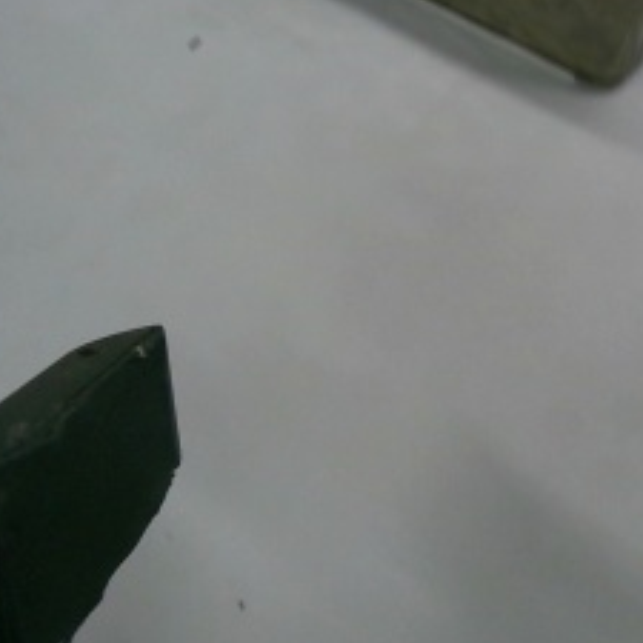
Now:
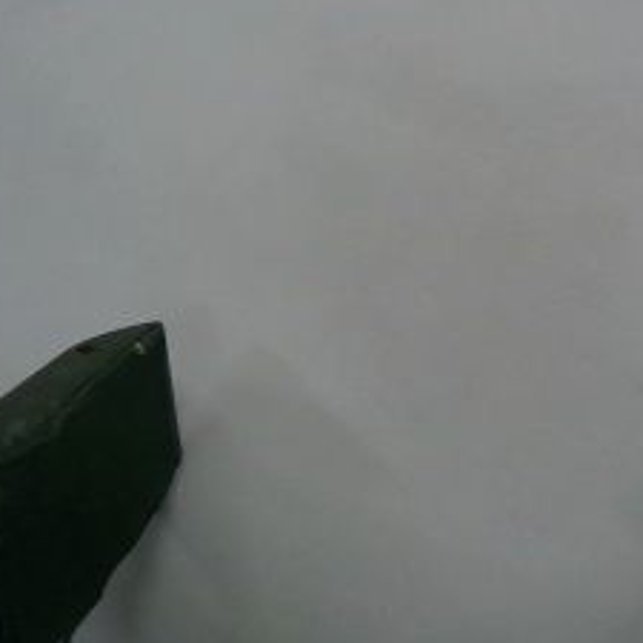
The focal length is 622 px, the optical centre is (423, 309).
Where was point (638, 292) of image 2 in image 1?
[588, 478]
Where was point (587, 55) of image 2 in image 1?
[555, 277]
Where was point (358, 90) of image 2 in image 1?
[382, 303]
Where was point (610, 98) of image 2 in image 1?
[571, 315]
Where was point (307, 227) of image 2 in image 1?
[344, 420]
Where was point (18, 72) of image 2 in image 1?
[120, 281]
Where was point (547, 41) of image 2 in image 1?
[525, 264]
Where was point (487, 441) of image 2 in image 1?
[477, 596]
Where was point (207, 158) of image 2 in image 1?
[267, 360]
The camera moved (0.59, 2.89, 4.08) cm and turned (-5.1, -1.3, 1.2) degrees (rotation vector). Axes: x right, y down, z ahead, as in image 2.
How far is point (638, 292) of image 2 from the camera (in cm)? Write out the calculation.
Match in image 1: (588, 478)
Lens distortion: small
With the camera's turn undone = (588, 478) rotated by (5.1, 1.3, -1.2) degrees = (603, 417)
Disparity in y = 417 − 292 = 125 px
Pixels from centre = 417 − 309 = 108 px
Depth = (focal length × move down − pixels from centre × move ahead) / disparity = (622 × 2.89 − 108 × 4.08) / 125 = (1797.58 − 440.64) / 125 = 1356.94 / 125 = 10.9 cm
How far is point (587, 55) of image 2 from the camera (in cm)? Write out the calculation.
Match in image 1: (555, 277)
Lens distortion: small
With the camera's turn undone = (555, 277) rotated by (5.1, 1.3, -1.2) degrees = (570, 218)
Disparity in y = 218 − 55 = 163 px
Pixels from centre = 218 − 309 = -91 px
Depth = (focal length × move down − pixels from centre × move ahead) / disparity = (622 × 2.89 − (-91) × 4.08) / 163 = (1797.58 − (-371.28)) / 163 = 2168.86 / 163 = 13.3 cm
